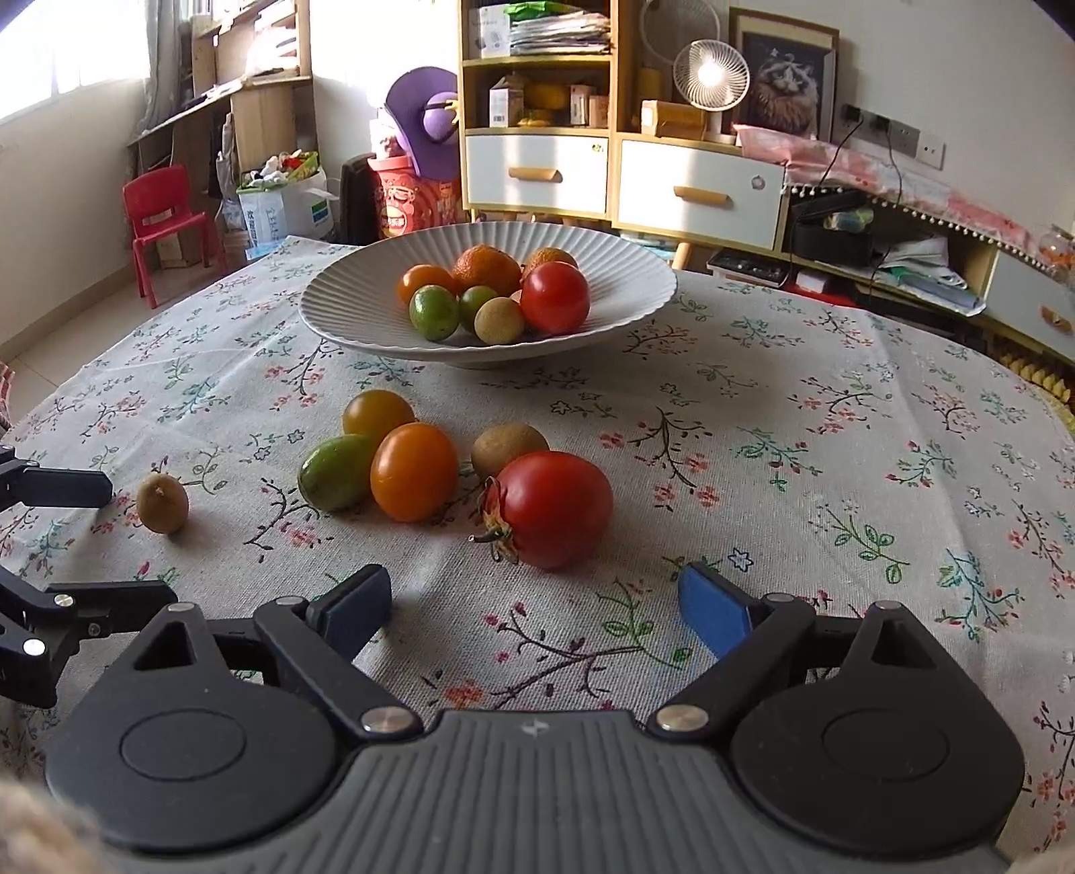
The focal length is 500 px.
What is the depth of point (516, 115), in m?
1.008
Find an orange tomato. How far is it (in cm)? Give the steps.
Position in the image: (416, 462)
Edge pixels: (377, 503), (450, 439)
Size in pixels = √((450 − 377)² + (503 − 439)²) = 97 px
Actual size ≈ 3.4 cm
Distance = focal length × actual size ÷ size in pixels = 500 × 3.4 ÷ 97 = 17.5 cm
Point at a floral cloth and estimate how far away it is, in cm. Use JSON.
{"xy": [845, 459], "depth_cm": 19.4}
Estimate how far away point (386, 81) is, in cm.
123.1
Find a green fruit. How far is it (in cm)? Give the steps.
Position in the image: (435, 308)
Edge pixels: (417, 329), (452, 294)
Size in pixels = √((452 − 417)² + (329 − 294)²) = 49 px
Actual size ≈ 2.6 cm
Distance = focal length × actual size ÷ size in pixels = 500 × 2.6 ÷ 49 = 26.5 cm
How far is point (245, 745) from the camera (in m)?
0.043
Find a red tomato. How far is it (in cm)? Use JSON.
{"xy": [554, 298], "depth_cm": 22.9}
